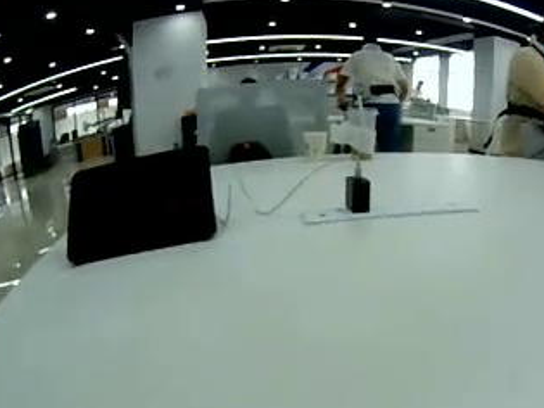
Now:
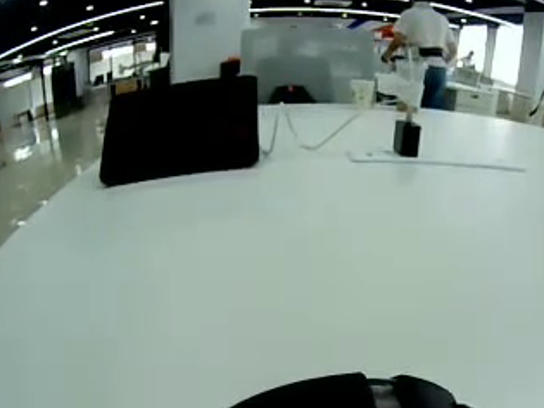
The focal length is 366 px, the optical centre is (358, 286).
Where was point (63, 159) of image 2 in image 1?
[34, 220]
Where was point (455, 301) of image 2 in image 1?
[403, 363]
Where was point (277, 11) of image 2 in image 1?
[233, 60]
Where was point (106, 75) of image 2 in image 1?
[71, 132]
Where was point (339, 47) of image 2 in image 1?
[294, 95]
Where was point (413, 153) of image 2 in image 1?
[364, 208]
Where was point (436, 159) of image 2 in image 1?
[387, 212]
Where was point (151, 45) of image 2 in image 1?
[113, 101]
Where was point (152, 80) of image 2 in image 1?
[116, 137]
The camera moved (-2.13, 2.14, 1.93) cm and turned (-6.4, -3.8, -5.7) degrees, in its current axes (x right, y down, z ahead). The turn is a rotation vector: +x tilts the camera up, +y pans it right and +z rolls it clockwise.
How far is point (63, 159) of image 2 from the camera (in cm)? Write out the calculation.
In image 1: (34, 220)
Lens distortion: too large to triangulate
Depth by eye ≈ 305.5 cm
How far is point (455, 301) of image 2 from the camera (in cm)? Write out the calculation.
In image 1: (403, 363)
Lens distortion: small
Corrected for the turn = (403, 363) rotated by (6.4, 3.8, 5.7) degrees = (421, 327)
Parallax in x = 421 − 455 = -34 px
Pixels from centre = 421 − 358 = 63 px
Depth = (focal length × move right − pixels from centre × move ahead) ÷ parallax = (366 × (-2.13) − 63 × 1.93) ÷ (-34) = (-779.58 − 121.59) ÷ (-34) = -901.17 ÷ (-34) = 26.5 cm
